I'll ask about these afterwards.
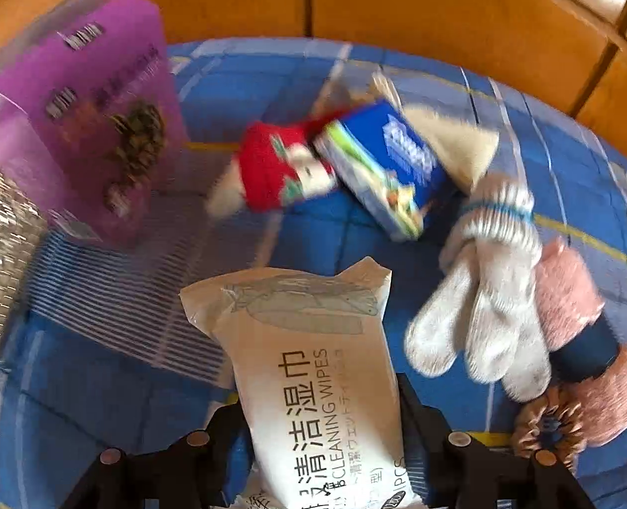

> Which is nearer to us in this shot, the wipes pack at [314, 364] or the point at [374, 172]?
Of the wipes pack at [314, 364] and the point at [374, 172], the shallower in depth is the wipes pack at [314, 364].
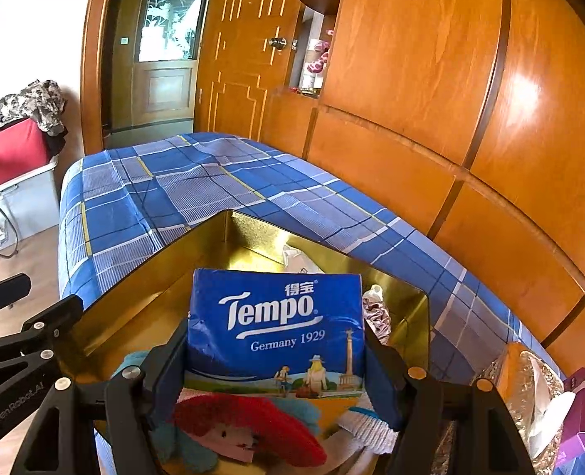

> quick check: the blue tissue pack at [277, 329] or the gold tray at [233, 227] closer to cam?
Between the blue tissue pack at [277, 329] and the gold tray at [233, 227], the one more in the foreground is the blue tissue pack.
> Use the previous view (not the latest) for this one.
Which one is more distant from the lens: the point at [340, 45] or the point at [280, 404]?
Comparing how far the point at [340, 45] and the point at [280, 404] are from the camera, the farther is the point at [340, 45].
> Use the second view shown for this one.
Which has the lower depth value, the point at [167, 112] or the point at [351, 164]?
The point at [167, 112] and the point at [351, 164] differ in depth, and the closer of them is the point at [351, 164].
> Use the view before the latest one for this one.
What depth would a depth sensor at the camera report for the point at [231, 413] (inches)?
The range from the camera to the point at [231, 413] is 3.2 inches.
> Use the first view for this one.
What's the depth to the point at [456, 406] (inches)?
The estimated depth of the point at [456, 406] from the camera is 5.2 inches.
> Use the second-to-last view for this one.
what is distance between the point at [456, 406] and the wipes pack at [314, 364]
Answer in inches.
distance from the point at [456, 406] to the wipes pack at [314, 364] is roughly 3.9 inches
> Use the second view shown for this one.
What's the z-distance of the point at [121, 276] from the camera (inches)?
By my estimate, the point at [121, 276] is 10.0 inches from the camera.
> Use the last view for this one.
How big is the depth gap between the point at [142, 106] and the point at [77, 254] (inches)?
The distance from the camera to the point at [142, 106] minus the distance to the point at [77, 254] comes out to 91.7 inches.
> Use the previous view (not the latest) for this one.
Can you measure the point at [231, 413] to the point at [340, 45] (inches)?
The estimated distance from the point at [340, 45] to the point at [231, 413] is 14.9 inches.
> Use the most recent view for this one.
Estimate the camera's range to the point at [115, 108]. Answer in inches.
In camera coordinates, the point at [115, 108] has a depth of 91.4 inches.
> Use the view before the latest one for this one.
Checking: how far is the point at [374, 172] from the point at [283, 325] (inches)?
Going straight from the point at [374, 172] to the point at [283, 325] covers 4.7 inches.
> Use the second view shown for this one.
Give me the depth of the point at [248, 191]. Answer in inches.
Measured from the camera, the point at [248, 191] is 18.8 inches away.
